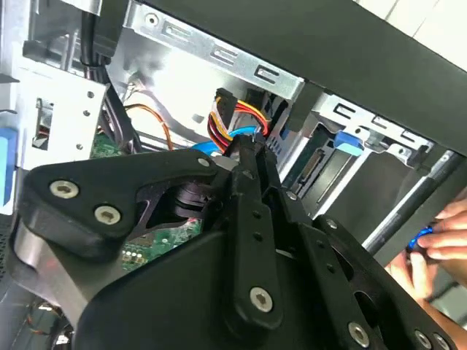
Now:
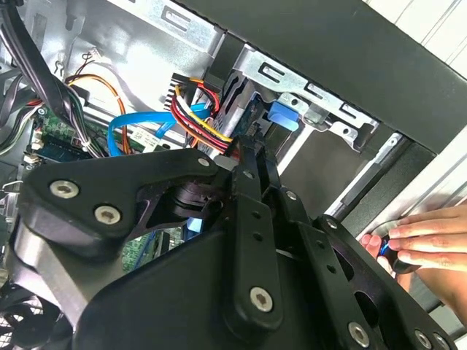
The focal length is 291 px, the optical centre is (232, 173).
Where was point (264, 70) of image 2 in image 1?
[338, 109]
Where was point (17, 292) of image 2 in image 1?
hidden
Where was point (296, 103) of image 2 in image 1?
[359, 132]
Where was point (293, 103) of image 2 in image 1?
[357, 131]
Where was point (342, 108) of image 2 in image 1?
[403, 134]
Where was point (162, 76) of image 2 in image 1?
[200, 99]
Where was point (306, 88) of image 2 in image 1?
[372, 121]
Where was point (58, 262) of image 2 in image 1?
on the gripper
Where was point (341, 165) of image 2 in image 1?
[389, 177]
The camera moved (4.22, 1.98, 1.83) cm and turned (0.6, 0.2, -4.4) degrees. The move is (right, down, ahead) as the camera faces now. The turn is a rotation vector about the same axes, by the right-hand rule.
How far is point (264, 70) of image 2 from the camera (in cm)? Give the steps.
Same point in image 1: (338, 109)
Lens distortion: small
Corrected for the turn = (338, 109) rotated by (-0.6, -0.2, 4.4) degrees = (341, 121)
Shift in x = 341 - 264 = 77 px
Pixels from centre = 341 - 232 = 109 px
Depth = (focal length × move right - pixels from centre × move ahead) / shift = (291 × 4.22 - 109 × 1.83) / 77 = (1228.02 - 199.47) / 77 = 1028.55 / 77 = 13.4 cm
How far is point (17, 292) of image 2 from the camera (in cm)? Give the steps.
Same point in image 1: hidden, so can't triangulate
Depth ≈ 34.0 cm
